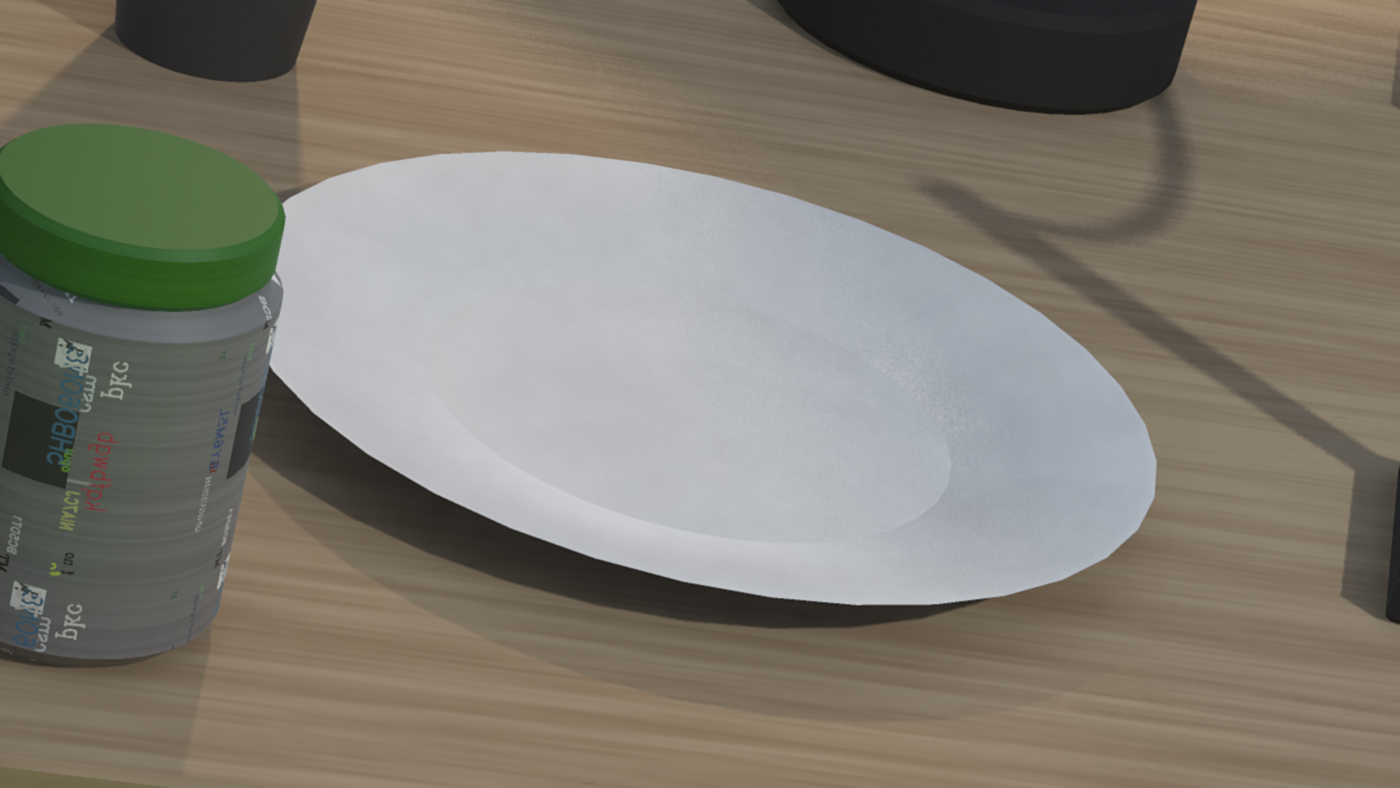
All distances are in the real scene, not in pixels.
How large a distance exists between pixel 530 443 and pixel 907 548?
0.100m

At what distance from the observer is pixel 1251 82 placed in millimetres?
1477

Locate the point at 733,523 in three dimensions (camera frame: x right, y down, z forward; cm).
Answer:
(0.8, 3.3, 109.1)

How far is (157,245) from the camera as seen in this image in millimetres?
920

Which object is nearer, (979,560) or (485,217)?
(979,560)

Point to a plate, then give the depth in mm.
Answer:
(704,379), 1161 mm

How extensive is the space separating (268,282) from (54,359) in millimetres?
51

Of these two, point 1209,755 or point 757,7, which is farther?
point 757,7

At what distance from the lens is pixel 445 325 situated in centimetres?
115.4

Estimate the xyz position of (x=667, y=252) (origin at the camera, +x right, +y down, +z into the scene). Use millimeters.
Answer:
(-9, -40, 1218)

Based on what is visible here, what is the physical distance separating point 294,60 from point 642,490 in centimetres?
25.7

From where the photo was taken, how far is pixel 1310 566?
45.42 inches

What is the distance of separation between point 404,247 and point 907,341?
14.3 centimetres

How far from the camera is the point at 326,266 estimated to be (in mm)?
1148

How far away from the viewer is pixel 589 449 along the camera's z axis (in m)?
1.109

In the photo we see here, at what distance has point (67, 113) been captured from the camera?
123.0 centimetres

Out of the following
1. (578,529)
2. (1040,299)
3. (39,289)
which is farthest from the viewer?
(1040,299)

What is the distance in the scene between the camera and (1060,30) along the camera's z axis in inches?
54.64
